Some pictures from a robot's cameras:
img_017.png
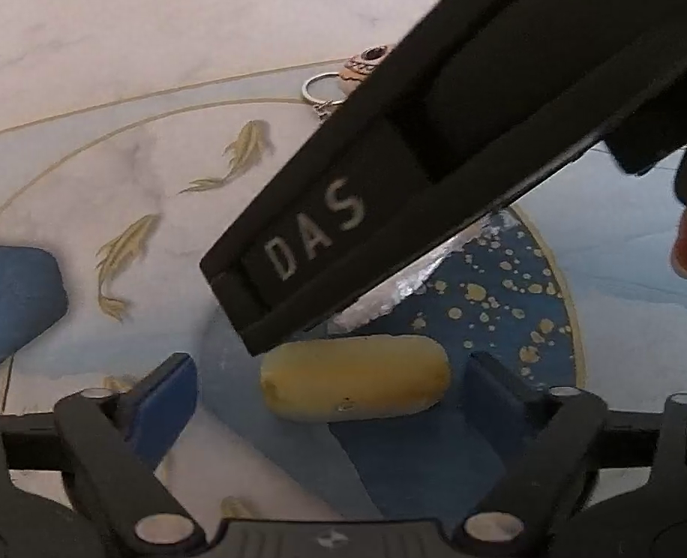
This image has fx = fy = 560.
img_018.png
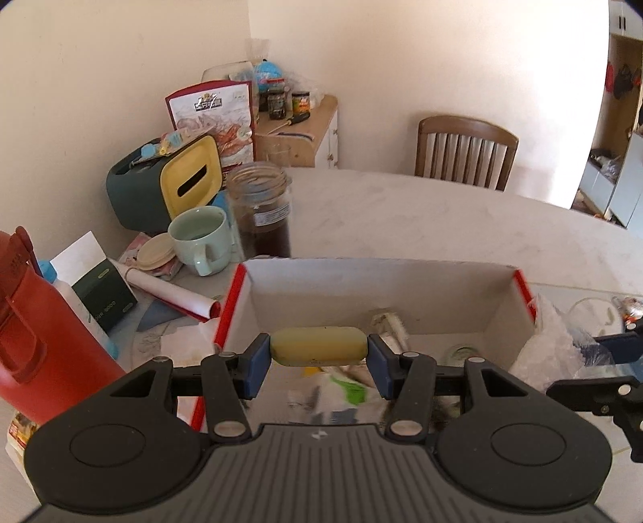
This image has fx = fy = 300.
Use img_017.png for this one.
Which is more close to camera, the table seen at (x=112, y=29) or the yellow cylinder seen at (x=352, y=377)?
the yellow cylinder

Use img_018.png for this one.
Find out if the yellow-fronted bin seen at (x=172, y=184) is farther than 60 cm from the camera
No

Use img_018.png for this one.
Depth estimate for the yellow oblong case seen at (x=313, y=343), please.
It's 13.4 cm away.

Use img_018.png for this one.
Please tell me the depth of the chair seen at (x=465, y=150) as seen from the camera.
Roughly 109.4 cm from the viewpoint.

